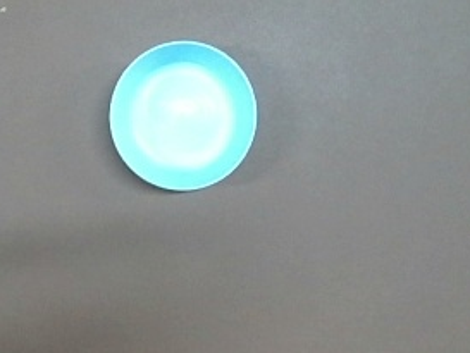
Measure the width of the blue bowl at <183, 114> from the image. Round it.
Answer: 12 cm
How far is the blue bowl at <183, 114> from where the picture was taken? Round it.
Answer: 58 cm
